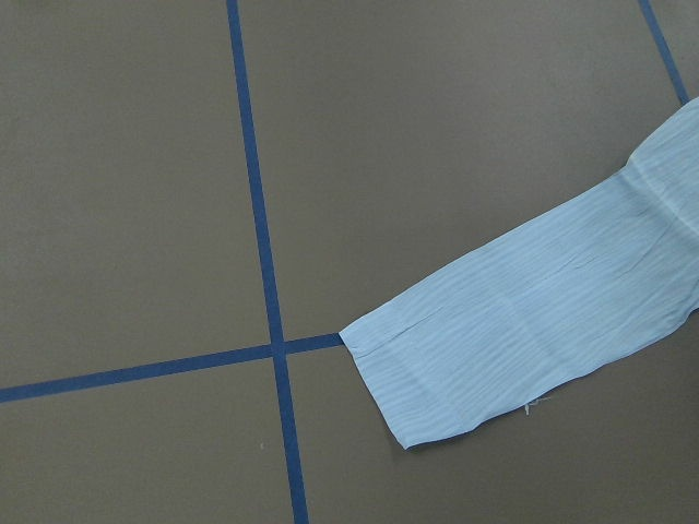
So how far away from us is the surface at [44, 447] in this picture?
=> approx. 35.8 centimeters
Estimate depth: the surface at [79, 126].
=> approx. 43.0 centimeters
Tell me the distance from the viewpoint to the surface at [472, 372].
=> approx. 38.5 centimeters
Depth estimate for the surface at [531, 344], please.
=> approx. 39.4 centimeters
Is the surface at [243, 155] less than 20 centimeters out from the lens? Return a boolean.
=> false
